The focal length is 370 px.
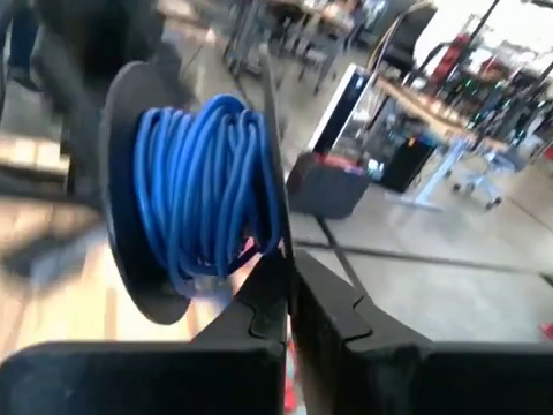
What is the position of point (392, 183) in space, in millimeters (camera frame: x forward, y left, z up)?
(3695, -1123, 232)

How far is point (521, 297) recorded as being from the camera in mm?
2914

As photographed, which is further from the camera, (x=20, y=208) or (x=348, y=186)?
(x=348, y=186)

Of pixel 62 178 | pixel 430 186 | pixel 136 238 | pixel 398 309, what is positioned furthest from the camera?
pixel 430 186

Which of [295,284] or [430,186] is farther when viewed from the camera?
[430,186]

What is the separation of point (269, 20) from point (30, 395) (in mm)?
5687

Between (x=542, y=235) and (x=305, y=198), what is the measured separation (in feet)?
10.41

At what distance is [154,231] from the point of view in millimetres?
110

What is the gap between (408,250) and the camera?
2.83 meters

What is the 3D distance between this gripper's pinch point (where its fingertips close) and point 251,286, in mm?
32

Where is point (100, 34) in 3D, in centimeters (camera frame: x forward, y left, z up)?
(18.5, 9.2, 9.0)

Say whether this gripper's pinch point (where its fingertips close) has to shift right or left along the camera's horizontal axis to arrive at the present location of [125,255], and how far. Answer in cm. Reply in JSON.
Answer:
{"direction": "left", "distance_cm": 4.7}

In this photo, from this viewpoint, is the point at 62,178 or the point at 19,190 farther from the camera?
the point at 62,178

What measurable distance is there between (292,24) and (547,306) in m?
4.30

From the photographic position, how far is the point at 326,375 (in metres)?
0.07

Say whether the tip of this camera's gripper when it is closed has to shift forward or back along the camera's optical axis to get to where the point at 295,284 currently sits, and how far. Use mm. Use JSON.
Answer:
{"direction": "back", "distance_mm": 24}

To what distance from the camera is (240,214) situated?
0.11m

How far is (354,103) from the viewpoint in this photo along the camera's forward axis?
2.64 metres

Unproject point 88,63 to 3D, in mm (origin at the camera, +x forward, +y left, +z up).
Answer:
(191, 102, 77)

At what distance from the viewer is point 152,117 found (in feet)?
0.38

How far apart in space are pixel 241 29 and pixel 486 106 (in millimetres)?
3374

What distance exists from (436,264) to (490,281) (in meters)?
0.49

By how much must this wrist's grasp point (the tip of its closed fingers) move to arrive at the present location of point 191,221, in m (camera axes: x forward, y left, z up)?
(0.001, 0.028, 0.014)

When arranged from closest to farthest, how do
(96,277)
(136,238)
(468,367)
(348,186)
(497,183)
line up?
(468,367) < (136,238) < (96,277) < (348,186) < (497,183)

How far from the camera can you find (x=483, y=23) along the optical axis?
148.87 inches

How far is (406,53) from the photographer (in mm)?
4115

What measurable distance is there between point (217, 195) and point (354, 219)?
9.454 ft
